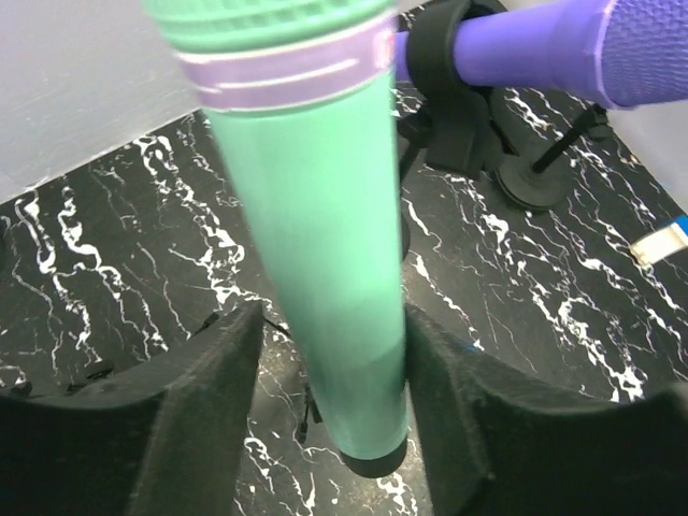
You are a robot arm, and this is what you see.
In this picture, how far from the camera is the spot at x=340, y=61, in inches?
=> 2.6 inches.
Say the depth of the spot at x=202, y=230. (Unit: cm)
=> 52.8 centimetres.
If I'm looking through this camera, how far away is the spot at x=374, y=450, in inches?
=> 5.8 inches.
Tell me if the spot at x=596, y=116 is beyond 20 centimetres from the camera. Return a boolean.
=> True
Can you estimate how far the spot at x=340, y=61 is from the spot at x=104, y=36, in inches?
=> 18.2 inches.
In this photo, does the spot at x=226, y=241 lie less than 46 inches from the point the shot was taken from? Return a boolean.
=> True
